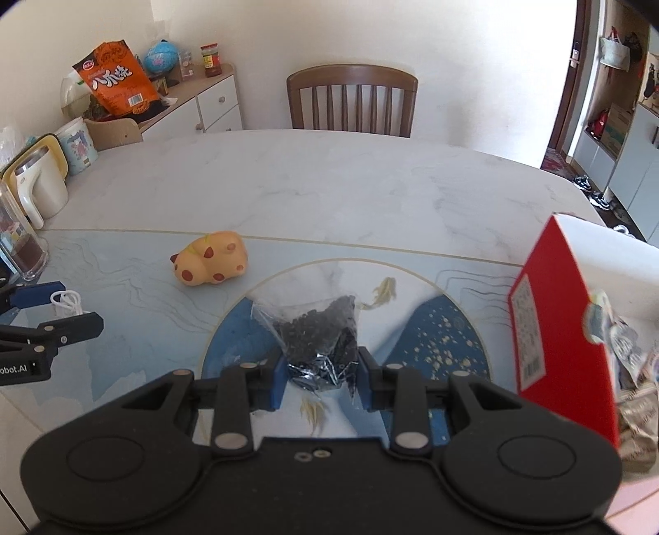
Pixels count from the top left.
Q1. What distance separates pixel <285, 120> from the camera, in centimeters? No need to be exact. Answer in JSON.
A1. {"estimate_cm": 111}

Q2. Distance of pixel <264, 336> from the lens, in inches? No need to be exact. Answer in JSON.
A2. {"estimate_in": 10}

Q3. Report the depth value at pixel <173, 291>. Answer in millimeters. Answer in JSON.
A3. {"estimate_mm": 296}

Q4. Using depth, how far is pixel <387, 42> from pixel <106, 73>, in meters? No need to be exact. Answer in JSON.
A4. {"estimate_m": 0.88}

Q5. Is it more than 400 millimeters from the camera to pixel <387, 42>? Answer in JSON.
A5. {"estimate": true}

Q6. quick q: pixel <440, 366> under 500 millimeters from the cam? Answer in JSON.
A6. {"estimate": true}

